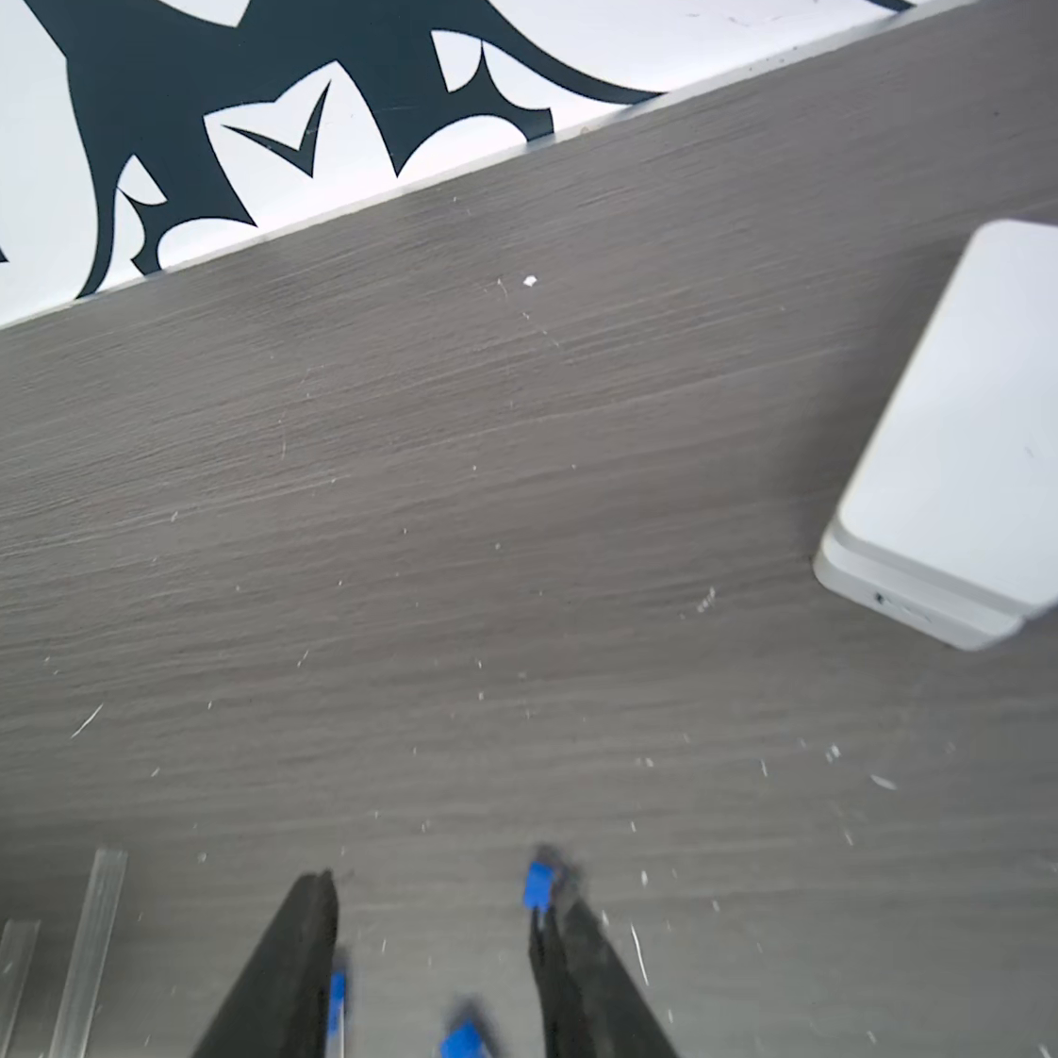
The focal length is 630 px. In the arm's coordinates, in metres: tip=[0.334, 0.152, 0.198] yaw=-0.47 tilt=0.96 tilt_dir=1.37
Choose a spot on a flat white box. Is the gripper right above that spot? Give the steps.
Flat white box: pixel (1002, 423)
Going straight down, the gripper lands at: (625, 888)
Offset right in the image ≈ 0.150 m
Offset up in the image ≈ 0.138 m
Image right, in the arm's axes = (cos(yaw), sin(yaw)) = (cos(-0.47), sin(-0.47)) = (0.892, -0.453)
Image up, in the arm's axes = (-sin(yaw), cos(yaw)) = (0.453, 0.892)
Move = offset right × image right + offset up × image up = 0.150 × (0.892, -0.453) + 0.138 × (0.453, 0.892) = (0.196, 0.055) m
Target = tip + move = (0.334, 0.152) + (0.196, 0.055) = (0.530, 0.207) m
Distance to move = √(0.196² + 0.055²) = 0.204 m
Lined up (within 0.02 m)? 0.204 ≥ 0.02, so no
